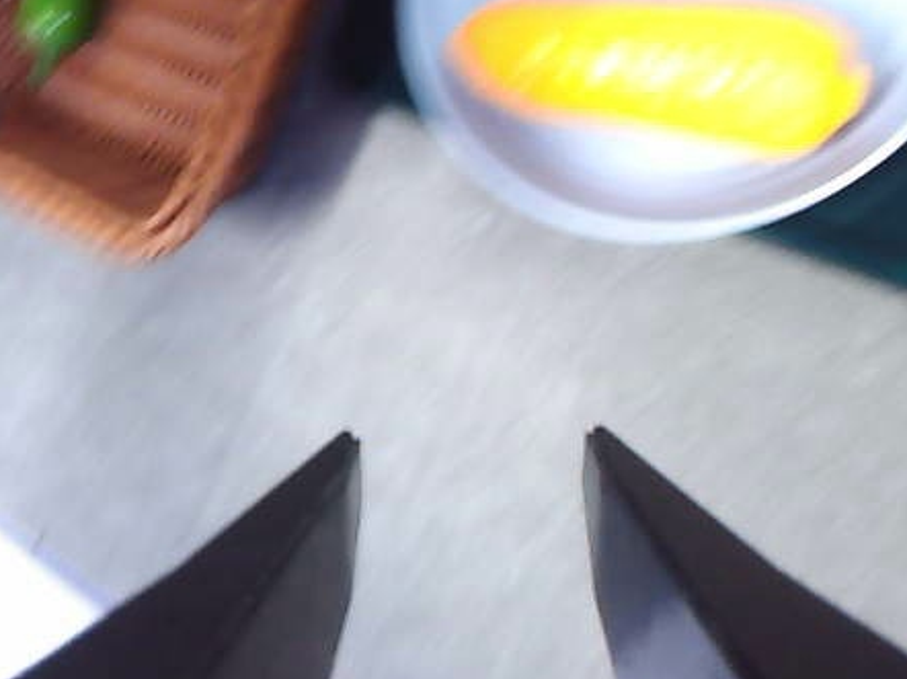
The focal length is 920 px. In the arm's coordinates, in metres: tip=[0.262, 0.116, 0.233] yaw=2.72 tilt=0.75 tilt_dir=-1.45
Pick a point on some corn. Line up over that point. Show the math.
Corn: pixel (766, 76)
Where the gripper would land: (740, 475)
Error right in the image: about 0.023 m
Error up in the image: about 0.117 m
Image right, in the arm's axes = (cos(yaw), sin(yaw)) = (cos(2.72), sin(2.72)) = (-0.912, 0.409)
Image up, in the arm's axes = (-sin(yaw), cos(yaw)) = (-0.409, -0.912)
Move = error right * image right + error up * image up = 0.023 * (-0.912, 0.409) + 0.117 * (-0.409, -0.912) = (-0.069, -0.097) m
Goal = tip + move = (0.262, 0.116) + (-0.069, -0.097) = (0.193, 0.019) m
Distance to move = sqrt((-0.069)^2 + (-0.097)^2) = 0.119 m
Lined up before the move (within 0.02 m)? 0.119 >= 0.02, so no
